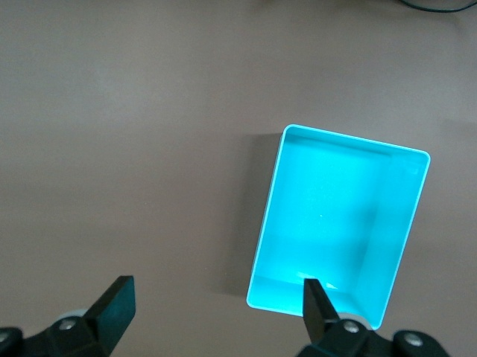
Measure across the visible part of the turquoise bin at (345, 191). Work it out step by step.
Physical span ≈ 25.0 cm
Edges: (265, 213), (405, 243)
Span in pixels = √((405 - 265)² + (243 - 213)²) = 143 px
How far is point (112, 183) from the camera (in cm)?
57.6
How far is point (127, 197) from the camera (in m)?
0.579
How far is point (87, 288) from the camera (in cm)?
60.8
